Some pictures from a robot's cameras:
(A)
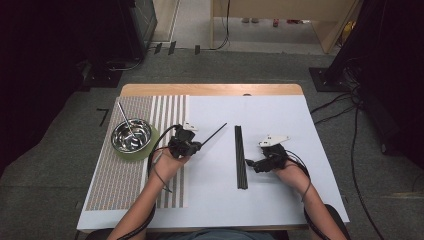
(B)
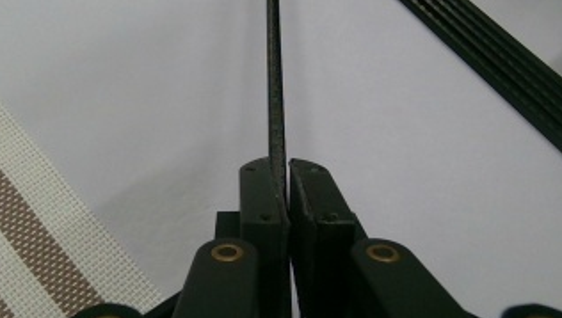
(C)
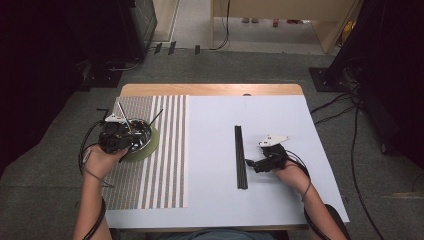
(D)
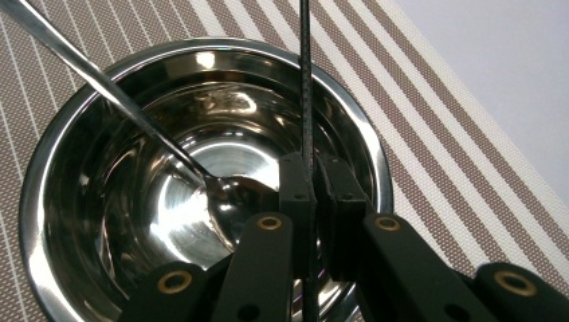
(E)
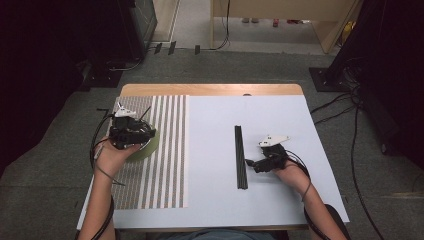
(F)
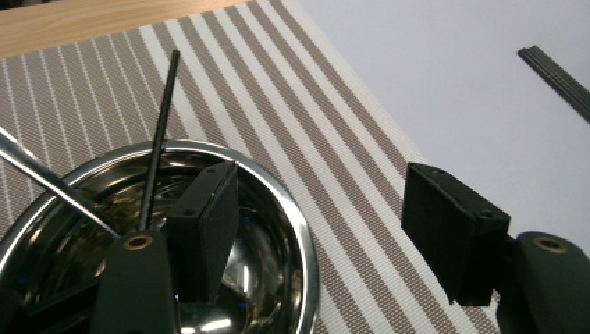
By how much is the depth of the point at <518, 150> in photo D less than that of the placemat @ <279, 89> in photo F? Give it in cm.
5.1cm
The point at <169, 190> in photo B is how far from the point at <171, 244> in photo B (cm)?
1.9cm
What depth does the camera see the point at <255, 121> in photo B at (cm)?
15.4cm
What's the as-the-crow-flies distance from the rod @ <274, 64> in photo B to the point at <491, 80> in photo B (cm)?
11.6cm
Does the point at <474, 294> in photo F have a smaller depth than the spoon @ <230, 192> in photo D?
Yes
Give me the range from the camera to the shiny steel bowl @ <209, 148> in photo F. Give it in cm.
15.8cm
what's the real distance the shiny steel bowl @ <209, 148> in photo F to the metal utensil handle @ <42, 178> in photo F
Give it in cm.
7.5cm
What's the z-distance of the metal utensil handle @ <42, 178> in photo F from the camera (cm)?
13.5cm
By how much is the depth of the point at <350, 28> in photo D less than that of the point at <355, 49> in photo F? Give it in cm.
6.1cm
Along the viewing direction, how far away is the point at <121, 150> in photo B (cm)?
13.9cm
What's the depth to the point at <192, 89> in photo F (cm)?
24.0cm
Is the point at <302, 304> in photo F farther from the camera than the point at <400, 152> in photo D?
No
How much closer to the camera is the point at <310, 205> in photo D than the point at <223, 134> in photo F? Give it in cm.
14.5cm
